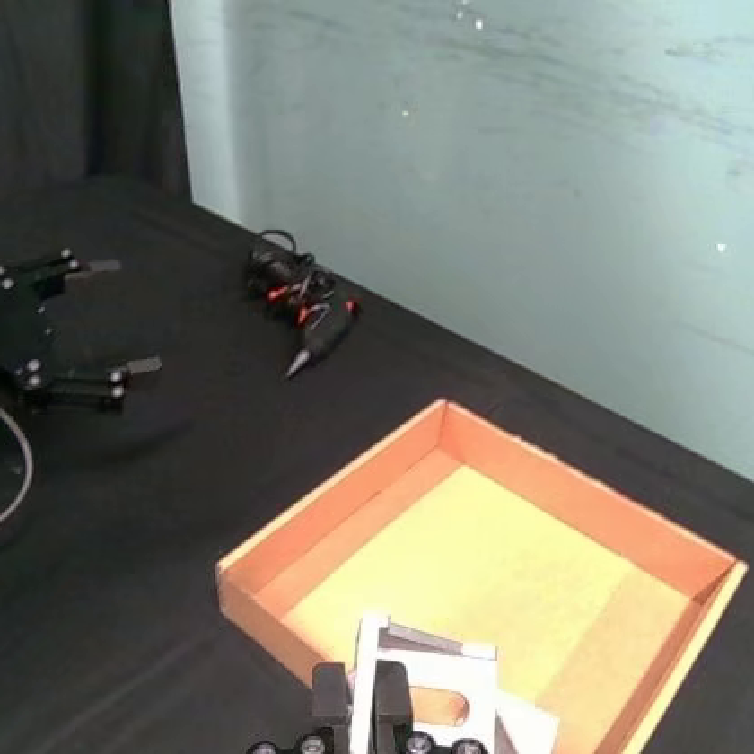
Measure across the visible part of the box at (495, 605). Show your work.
Real size ≈ 20.0 cm
Edge pixels: (309, 495), (666, 706)
Size in the image = √((666 − 309)² + (706 − 495)²) = 415 px
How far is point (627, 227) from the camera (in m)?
0.730
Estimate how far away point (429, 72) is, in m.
0.817
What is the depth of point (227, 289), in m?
0.646
